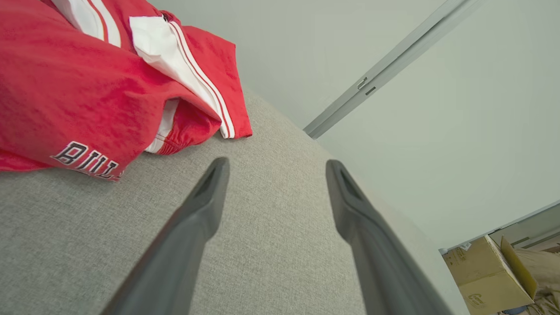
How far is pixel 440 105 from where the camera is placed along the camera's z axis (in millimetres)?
793

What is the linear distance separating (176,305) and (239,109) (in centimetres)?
26.3

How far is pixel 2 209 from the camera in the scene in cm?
11.6

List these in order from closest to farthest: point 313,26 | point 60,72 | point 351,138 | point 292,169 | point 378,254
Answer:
point 378,254 → point 60,72 → point 292,169 → point 313,26 → point 351,138

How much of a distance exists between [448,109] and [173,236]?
944 mm

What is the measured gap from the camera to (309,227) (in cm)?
28.7

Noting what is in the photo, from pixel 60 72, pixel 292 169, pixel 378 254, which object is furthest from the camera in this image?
pixel 292 169

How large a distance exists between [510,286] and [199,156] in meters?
1.47

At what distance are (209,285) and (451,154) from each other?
98.8 centimetres

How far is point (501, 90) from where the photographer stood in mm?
749

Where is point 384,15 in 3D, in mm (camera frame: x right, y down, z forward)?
(257, -349, 614)

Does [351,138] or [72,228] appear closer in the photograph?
[72,228]

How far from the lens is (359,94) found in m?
0.77

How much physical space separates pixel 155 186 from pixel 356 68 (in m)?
0.66

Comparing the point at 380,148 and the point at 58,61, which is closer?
the point at 58,61

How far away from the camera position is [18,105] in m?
0.11

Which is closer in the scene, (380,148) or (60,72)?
(60,72)

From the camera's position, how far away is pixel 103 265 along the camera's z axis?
13.4 centimetres

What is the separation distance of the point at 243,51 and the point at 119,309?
67.7 centimetres

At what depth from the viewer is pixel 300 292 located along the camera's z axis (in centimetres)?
22.2

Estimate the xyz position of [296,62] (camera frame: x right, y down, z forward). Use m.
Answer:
(0.045, -0.259, 0.678)

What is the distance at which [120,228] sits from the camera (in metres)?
0.15

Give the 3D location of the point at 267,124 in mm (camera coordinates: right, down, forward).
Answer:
(-19, -50, 373)
